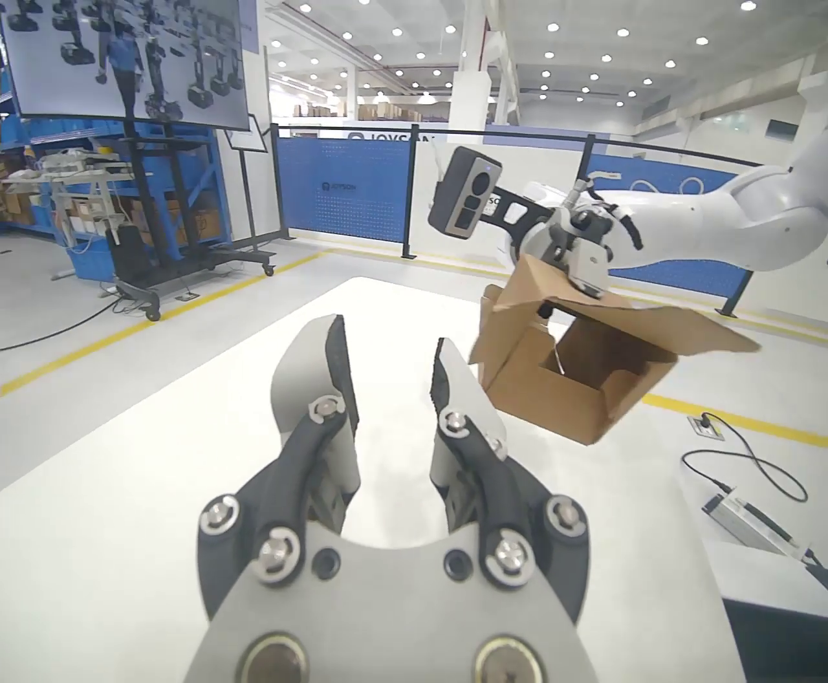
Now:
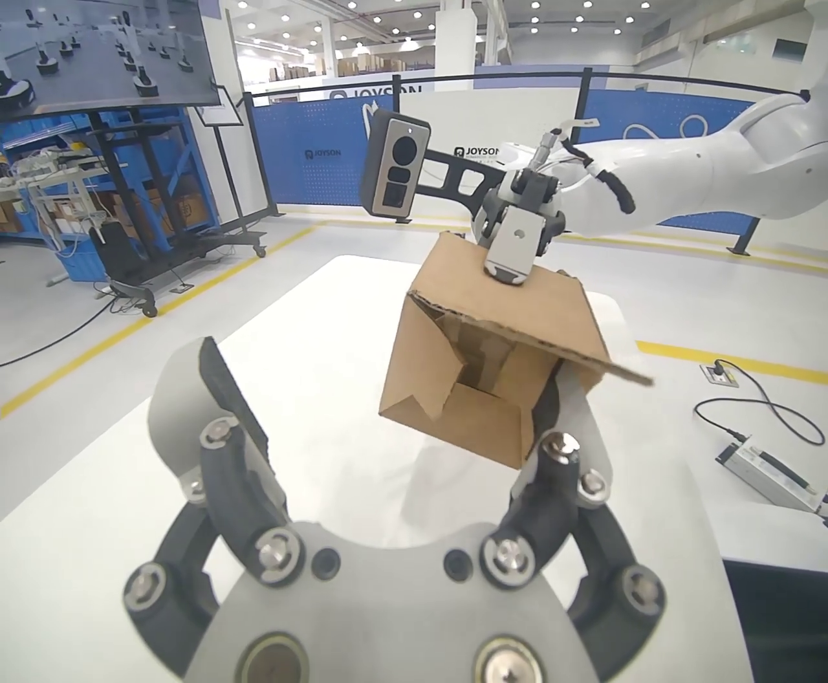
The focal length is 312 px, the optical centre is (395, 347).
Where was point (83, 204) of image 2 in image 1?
[103, 205]
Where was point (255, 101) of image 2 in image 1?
[280, 132]
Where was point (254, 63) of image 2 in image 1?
[281, 98]
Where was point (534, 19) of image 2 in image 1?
[544, 87]
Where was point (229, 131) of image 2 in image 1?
[253, 156]
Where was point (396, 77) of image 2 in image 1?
[414, 126]
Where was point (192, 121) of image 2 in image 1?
[219, 142]
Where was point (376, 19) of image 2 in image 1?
[399, 72]
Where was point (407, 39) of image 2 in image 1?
[425, 93]
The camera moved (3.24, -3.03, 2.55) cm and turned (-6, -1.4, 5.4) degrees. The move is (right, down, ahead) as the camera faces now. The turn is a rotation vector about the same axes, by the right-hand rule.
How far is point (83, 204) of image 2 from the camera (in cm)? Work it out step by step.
In image 1: (103, 205)
Lens distortion: too large to triangulate
Depth by eye ≈ 177.9 cm
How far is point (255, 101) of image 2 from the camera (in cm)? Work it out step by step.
In image 1: (280, 132)
Lens distortion: too large to triangulate
Depth by eye ≈ 302.3 cm
